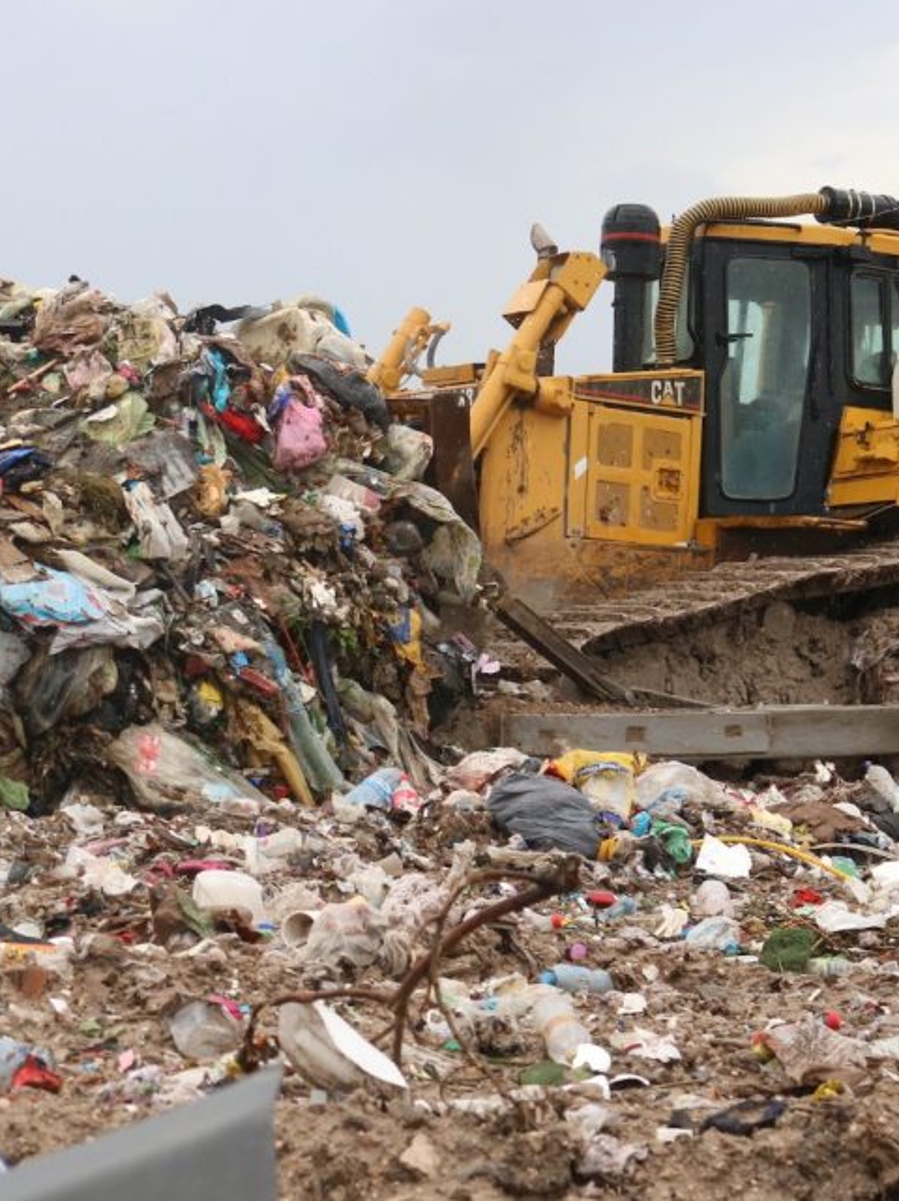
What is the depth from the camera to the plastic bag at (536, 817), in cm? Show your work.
Opposite edges: (486, 801), (601, 825)
Physical span across the line of sight ~ 38.3 cm
Apparent span = sqrt((601 - 486)**2 + (825 - 801)**2) = 117 px
Focal length ~ 2110 px
Distance from the camera = focal length * physical span / apparent span = 2110 * 38.3 / 117 = 690.7 cm
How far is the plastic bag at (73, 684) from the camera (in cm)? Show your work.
Opposite edges: (16, 706), (115, 662)
Physical span across the line of sight ~ 37.5 cm
Apparent span = sqrt((115 - 16)**2 + (706 - 662)**2) = 108 px
Distance from the camera = focal length * physical span / apparent span = 2110 * 37.5 / 108 = 732.6 cm
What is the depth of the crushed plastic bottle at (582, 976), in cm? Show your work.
Opposite edges: (540, 973), (614, 986)
Physical span across the line of sight ~ 17.4 cm
Apparent span = sqrt((614 - 540)**2 + (986 - 973)**2) = 75 px
Distance from the camera = focal length * physical span / apparent span = 2110 * 17.4 / 75 = 489.5 cm
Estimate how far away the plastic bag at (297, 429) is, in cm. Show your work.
Opposite edges: (298, 377), (292, 471)
Physical span across the line of sight ~ 38.8 cm
Apparent span = sqrt((298 - 292)**2 + (471 - 377)**2) = 94 px
Distance from the camera = focal length * physical span / apparent span = 2110 * 38.8 / 94 = 870.9 cm
